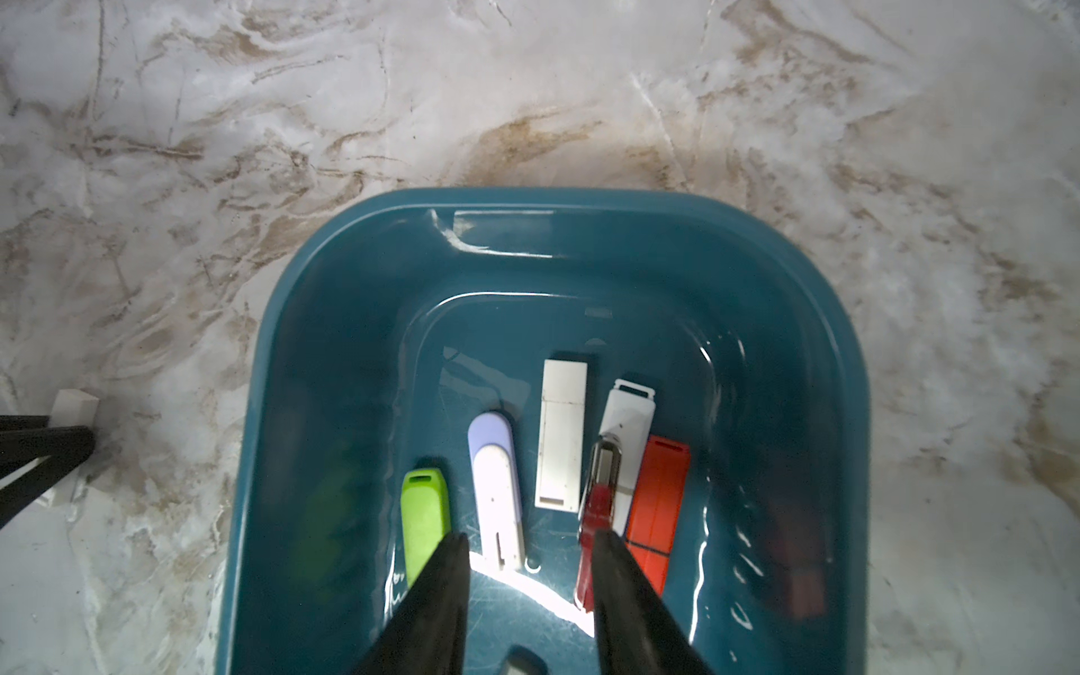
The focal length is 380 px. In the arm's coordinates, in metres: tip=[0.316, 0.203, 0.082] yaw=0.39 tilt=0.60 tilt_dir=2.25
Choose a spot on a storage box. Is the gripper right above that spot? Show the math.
Storage box: pixel (584, 199)
Where the gripper would land: (562, 487)
Error right in the picture ~ 0.013 m
Error up in the picture ~ 0.083 m
Picture right, in the arm's axes = (cos(yaw), sin(yaw)) = (cos(0.39), sin(0.39)) = (0.925, 0.380)
Picture up, in the arm's axes = (-sin(yaw), cos(yaw)) = (-0.380, 0.925)
Move = error right * picture right + error up * picture up = 0.013 * (0.925, 0.380) + 0.083 * (-0.380, 0.925) = (-0.020, 0.082) m
Goal = tip + move = (0.316, 0.203) + (-0.020, 0.082) = (0.296, 0.285) m
Distance to move = sqrt((-0.020)**2 + 0.082**2) = 0.084 m
Lined up (within 0.02 m)? 0.084 >= 0.02, so no
